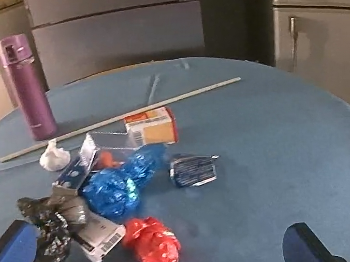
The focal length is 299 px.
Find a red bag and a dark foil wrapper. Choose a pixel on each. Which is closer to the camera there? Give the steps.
Red bag: at (155, 244), depth ≈ 29.0 cm
Dark foil wrapper: at (193, 171), depth ≈ 41.3 cm
Compare the depths: 29.0 < 41.3
Closer to the camera: red bag
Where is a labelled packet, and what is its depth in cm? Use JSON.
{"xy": [99, 237], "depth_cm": 30.4}
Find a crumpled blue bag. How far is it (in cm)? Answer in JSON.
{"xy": [121, 187], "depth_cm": 36.5}
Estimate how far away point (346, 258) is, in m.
0.274
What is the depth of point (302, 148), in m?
0.451
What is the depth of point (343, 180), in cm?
37.4
